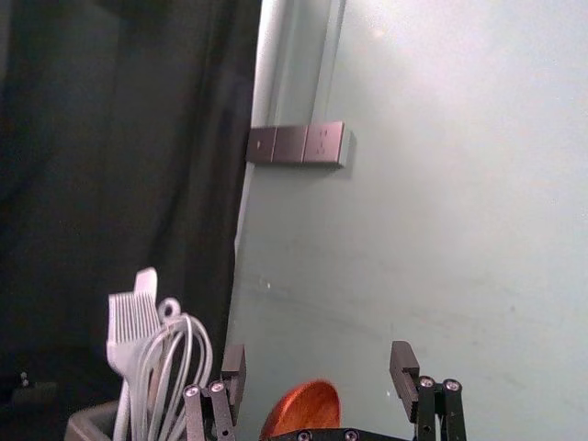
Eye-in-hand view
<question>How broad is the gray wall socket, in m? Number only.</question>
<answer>0.088</answer>
